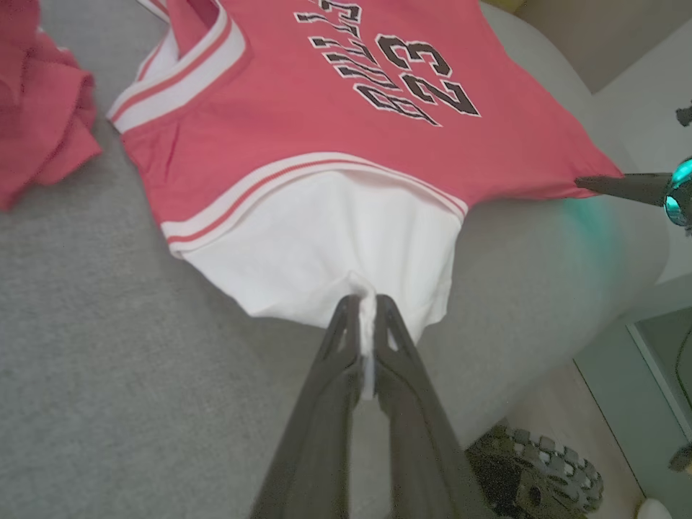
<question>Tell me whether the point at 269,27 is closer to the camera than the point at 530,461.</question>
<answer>Yes.</answer>
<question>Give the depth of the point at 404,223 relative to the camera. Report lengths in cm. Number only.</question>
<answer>15.1</answer>
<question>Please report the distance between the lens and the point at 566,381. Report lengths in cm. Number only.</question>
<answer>70.2</answer>
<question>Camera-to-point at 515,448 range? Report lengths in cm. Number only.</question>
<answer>47.5</answer>
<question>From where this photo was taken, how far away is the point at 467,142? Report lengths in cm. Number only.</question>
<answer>29.0</answer>
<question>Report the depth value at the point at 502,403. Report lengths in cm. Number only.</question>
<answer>25.3</answer>
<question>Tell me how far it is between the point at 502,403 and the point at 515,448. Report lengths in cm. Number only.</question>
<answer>30.2</answer>
